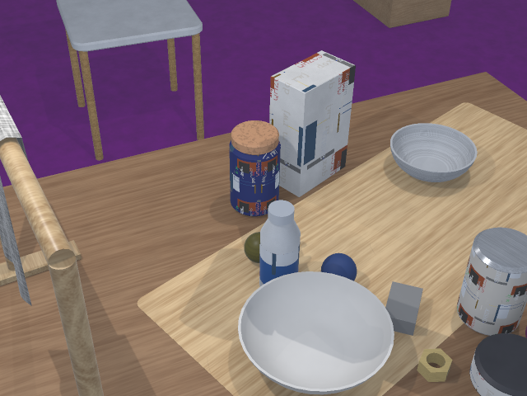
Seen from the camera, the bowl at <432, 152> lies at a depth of 1.127m.
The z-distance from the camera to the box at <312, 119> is 0.978m.
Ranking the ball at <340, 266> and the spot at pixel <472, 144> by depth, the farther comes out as the spot at pixel <472, 144>.
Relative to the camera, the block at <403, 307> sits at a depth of 0.854m.
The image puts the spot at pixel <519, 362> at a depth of 0.777m.
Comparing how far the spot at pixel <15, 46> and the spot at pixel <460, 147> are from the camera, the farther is the spot at pixel <15, 46>.
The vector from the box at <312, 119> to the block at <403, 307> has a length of 0.282m.
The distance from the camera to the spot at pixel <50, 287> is 0.901m.
